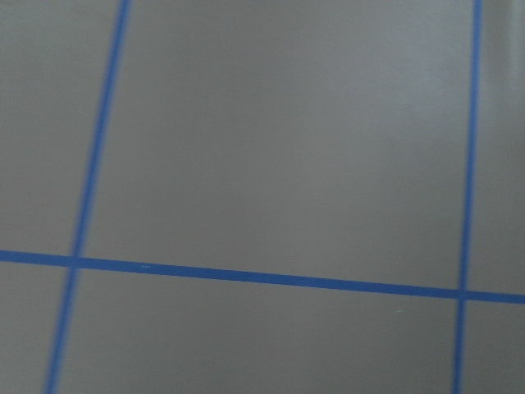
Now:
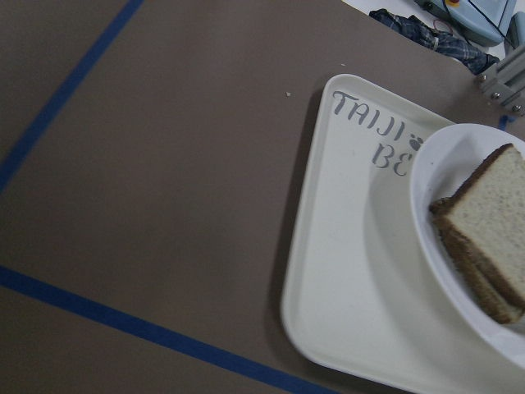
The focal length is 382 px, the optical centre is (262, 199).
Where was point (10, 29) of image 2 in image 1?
out of view
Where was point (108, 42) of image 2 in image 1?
out of view
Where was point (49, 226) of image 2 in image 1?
out of view
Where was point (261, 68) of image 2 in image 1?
out of view
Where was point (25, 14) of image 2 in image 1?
out of view
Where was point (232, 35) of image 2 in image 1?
out of view
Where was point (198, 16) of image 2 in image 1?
out of view
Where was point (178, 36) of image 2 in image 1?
out of view
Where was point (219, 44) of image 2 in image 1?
out of view
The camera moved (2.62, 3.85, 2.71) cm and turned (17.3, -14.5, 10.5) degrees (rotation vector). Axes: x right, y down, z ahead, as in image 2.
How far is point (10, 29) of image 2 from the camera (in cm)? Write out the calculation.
Same point in image 1: out of view, so can't triangulate
Depth by eye ≈ 32.2 cm
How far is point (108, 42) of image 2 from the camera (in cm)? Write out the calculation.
Same point in image 1: out of view, so can't triangulate
Depth by eye ≈ 34.0 cm
